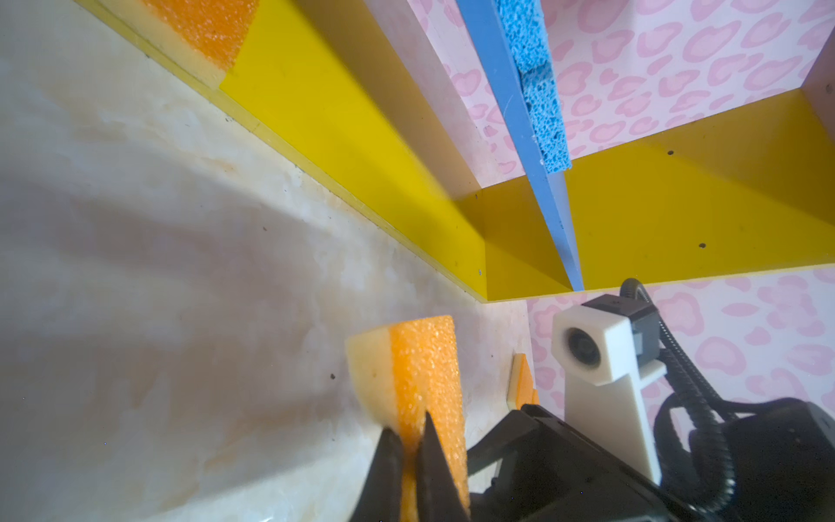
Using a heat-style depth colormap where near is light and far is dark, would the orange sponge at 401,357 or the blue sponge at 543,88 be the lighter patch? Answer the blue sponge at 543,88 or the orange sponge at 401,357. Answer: the orange sponge
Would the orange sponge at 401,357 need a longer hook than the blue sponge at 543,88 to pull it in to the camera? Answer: no
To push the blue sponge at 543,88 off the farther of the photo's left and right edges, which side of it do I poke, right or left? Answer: right
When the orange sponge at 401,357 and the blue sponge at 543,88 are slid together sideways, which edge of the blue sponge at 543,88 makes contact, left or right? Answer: left
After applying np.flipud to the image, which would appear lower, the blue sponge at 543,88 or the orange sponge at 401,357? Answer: the blue sponge
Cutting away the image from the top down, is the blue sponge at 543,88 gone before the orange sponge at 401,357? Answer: yes
